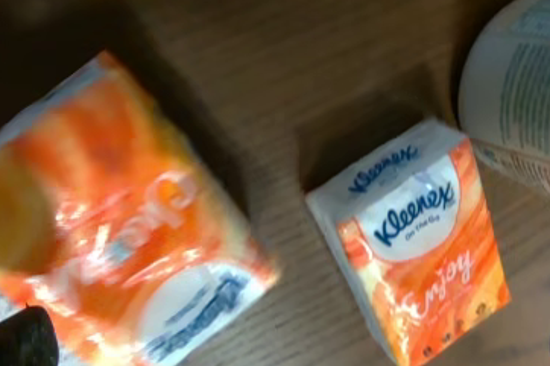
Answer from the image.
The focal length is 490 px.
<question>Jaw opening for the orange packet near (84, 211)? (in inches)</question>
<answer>2.0 in</answer>
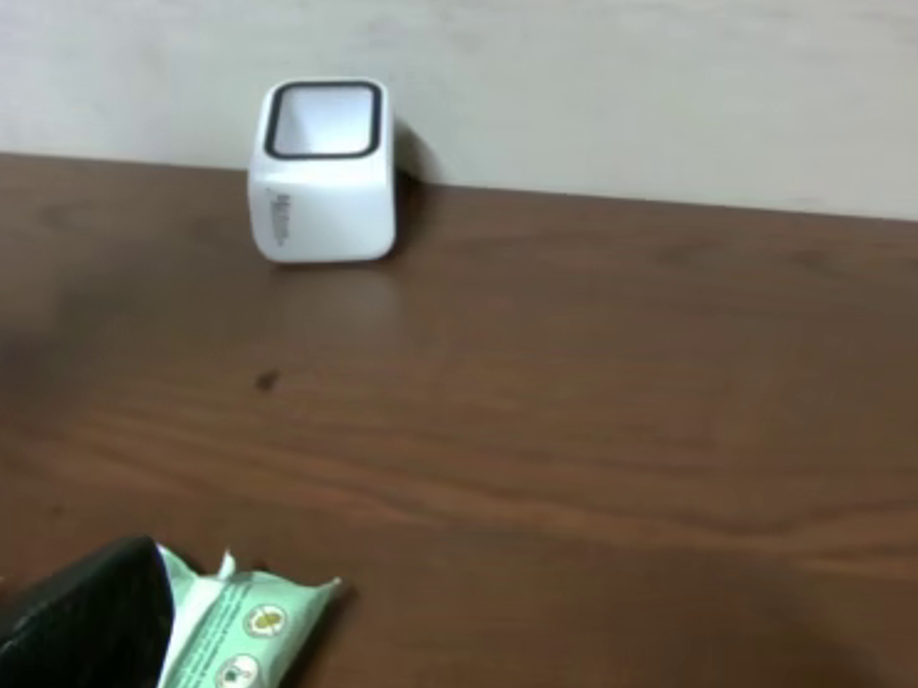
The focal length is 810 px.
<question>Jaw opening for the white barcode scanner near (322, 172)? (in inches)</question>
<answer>3.4 in</answer>
